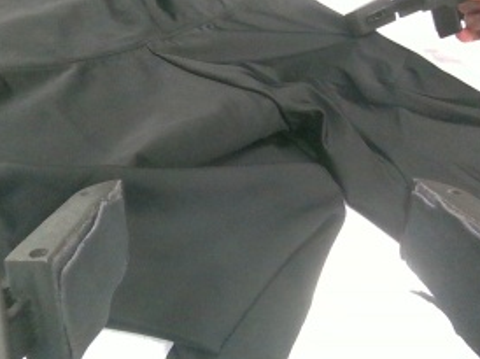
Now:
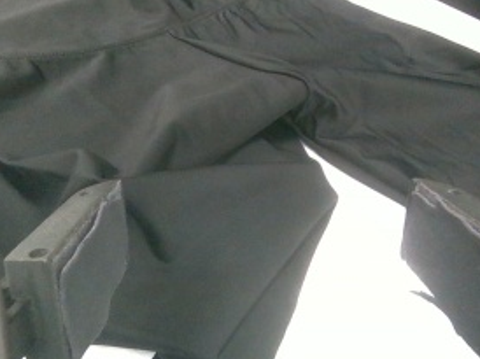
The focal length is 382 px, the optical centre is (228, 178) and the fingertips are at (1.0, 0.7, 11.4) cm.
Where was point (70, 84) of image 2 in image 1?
[37, 98]
